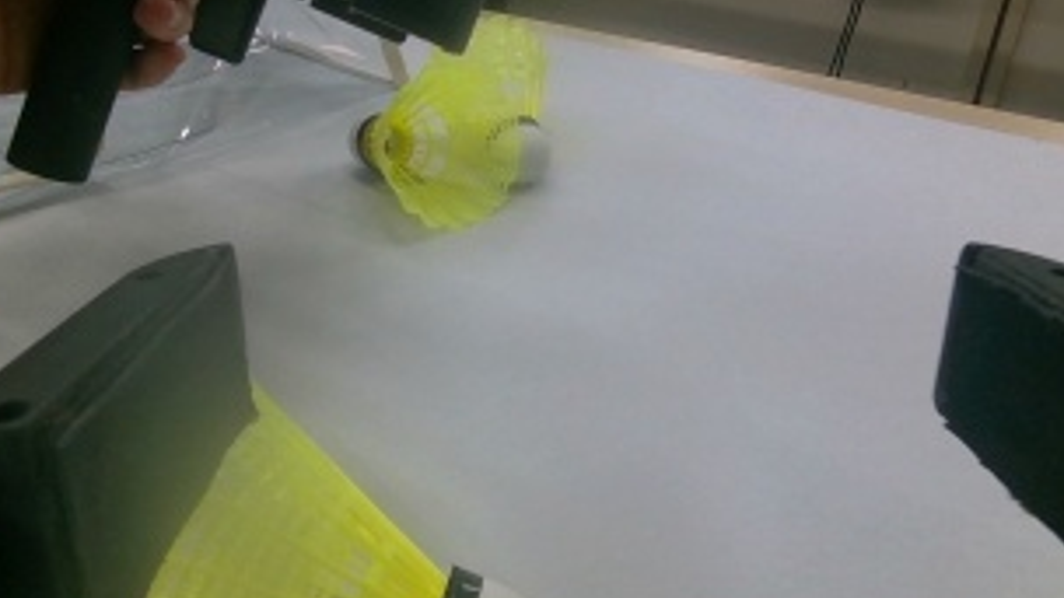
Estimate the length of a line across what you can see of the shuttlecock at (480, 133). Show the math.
True size ~ 6.6 cm
Edge pixels: (423, 69), (525, 184)
Size in pixels = sqrt((525 - 423)**2 + (184 - 69)**2) = 154 px
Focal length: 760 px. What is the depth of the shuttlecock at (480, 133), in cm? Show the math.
Distance = focal length * true size / size in pixels = 760 * 6.6 / 154 = 32.6 cm
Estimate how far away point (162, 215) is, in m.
0.31
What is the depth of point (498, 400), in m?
0.22
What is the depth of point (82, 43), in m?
0.23
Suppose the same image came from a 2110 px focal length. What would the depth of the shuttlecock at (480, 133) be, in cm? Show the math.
Distance = focal length * true size / size in pixels = 2110 * 6.6 / 154 = 90.4 cm
